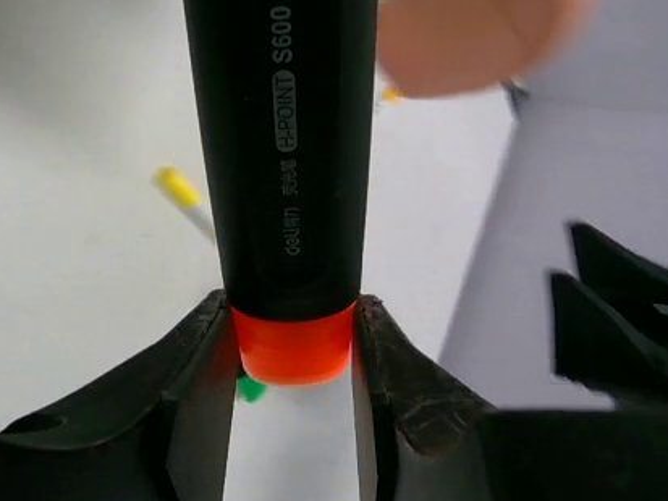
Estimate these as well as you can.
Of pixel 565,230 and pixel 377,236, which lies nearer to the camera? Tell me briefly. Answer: Pixel 377,236 is closer.
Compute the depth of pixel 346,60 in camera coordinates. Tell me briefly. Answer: It's about 0.093 m away.
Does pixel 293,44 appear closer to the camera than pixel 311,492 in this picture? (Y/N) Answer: Y
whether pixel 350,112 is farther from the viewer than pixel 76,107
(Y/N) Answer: N
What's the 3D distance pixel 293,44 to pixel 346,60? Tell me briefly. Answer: The distance is about 0.009 m.
